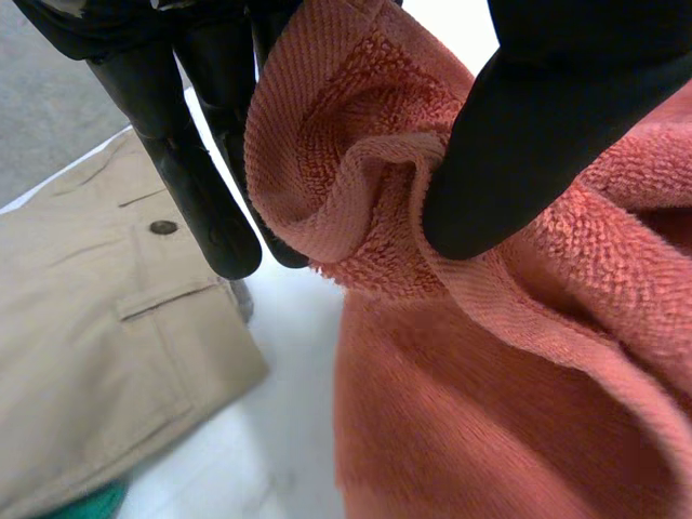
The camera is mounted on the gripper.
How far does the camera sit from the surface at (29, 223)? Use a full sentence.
Along the camera's viewing axis, the surface at (29, 223) is 32.0cm out.

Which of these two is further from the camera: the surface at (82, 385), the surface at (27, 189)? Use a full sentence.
Of the surface at (82, 385) and the surface at (27, 189), the more remote from the camera is the surface at (27, 189).

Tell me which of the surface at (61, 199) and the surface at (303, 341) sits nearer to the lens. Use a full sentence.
Of the two, the surface at (61, 199) and the surface at (303, 341), the one nearest the camera is the surface at (303, 341).

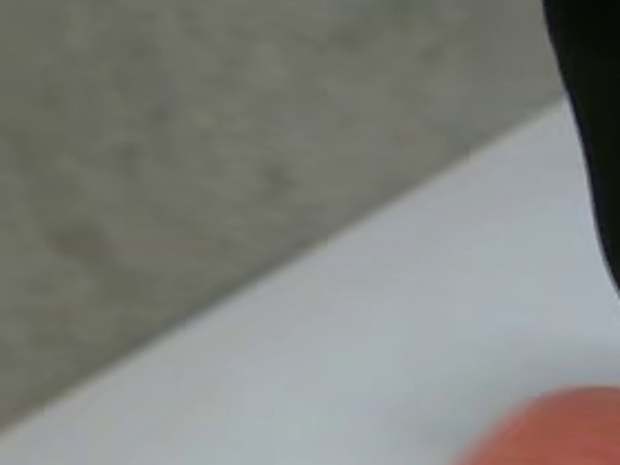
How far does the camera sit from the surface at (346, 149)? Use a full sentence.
Along the camera's viewing axis, the surface at (346, 149) is 79.5cm out.

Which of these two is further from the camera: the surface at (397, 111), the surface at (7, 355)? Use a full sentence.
Of the surface at (397, 111) and the surface at (7, 355), the more remote from the camera is the surface at (397, 111).

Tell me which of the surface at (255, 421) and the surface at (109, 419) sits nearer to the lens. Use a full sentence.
Of the two, the surface at (255, 421) and the surface at (109, 419), the one nearest the camera is the surface at (255, 421).

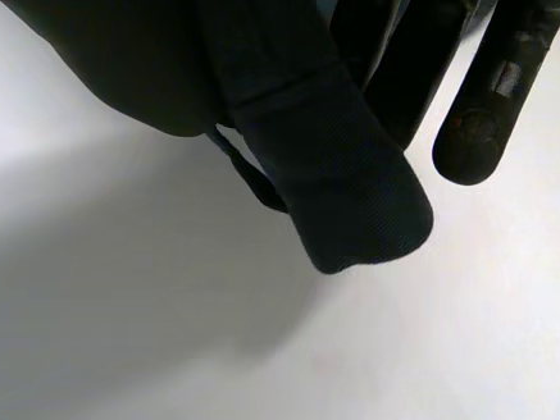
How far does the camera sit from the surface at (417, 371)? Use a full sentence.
Along the camera's viewing axis, the surface at (417, 371) is 20.8cm out.

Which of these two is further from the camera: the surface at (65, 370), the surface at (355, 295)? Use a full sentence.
Of the surface at (65, 370) and the surface at (355, 295), the more remote from the camera is the surface at (355, 295).

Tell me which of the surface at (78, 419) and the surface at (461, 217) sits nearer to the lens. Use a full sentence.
Of the two, the surface at (78, 419) and the surface at (461, 217), the one nearest the camera is the surface at (78, 419).

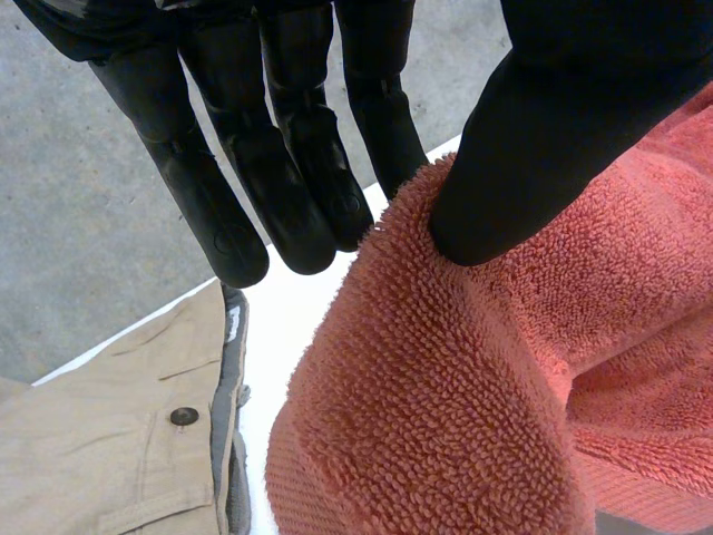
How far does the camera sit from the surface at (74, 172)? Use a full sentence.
Along the camera's viewing axis, the surface at (74, 172) is 55.8cm out.

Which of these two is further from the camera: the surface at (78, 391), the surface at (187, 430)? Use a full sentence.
Of the surface at (78, 391) and the surface at (187, 430), the more remote from the camera is the surface at (78, 391).

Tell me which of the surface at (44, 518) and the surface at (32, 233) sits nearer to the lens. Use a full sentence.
Of the two, the surface at (44, 518) and the surface at (32, 233), the one nearest the camera is the surface at (44, 518).

